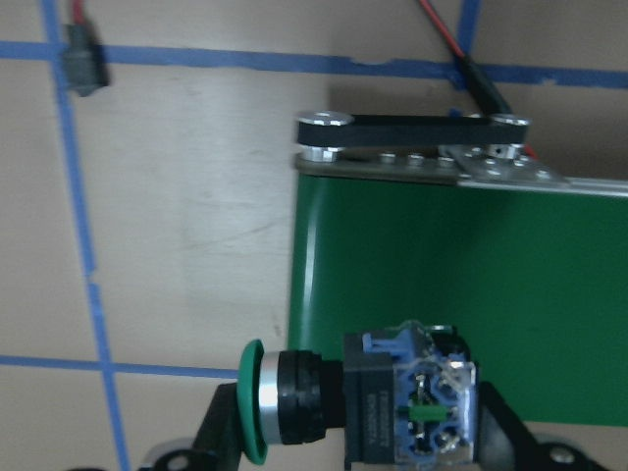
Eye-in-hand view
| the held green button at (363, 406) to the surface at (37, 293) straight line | 11 inches |
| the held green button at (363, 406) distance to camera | 5 inches |
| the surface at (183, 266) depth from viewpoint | 12 inches |
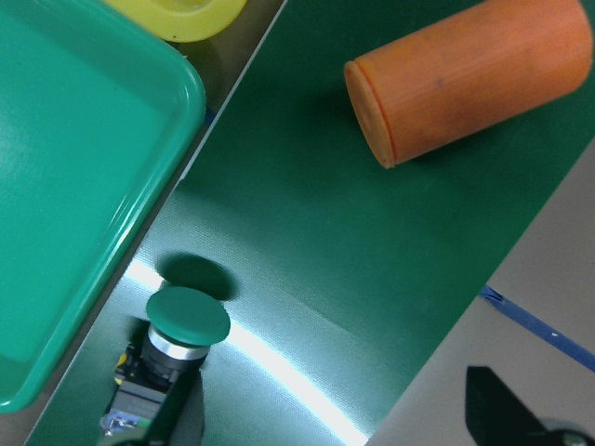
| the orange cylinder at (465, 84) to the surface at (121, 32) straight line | 7 inches |
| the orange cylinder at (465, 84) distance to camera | 6 inches |
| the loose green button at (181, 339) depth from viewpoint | 7 inches |
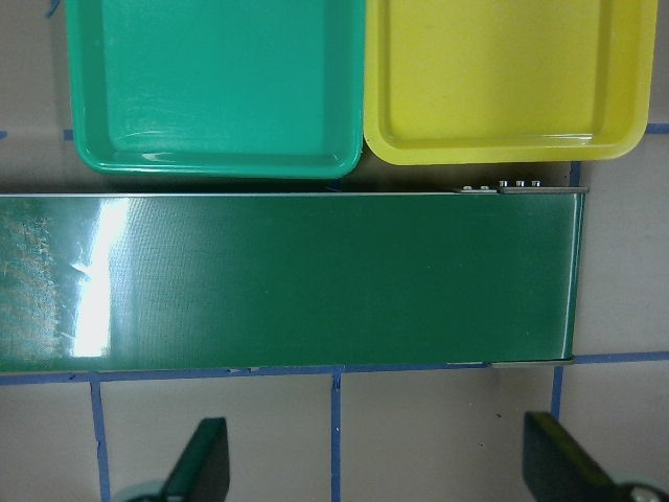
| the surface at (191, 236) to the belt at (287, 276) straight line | 3 inches |
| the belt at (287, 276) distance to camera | 16 inches |
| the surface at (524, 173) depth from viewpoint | 19 inches |
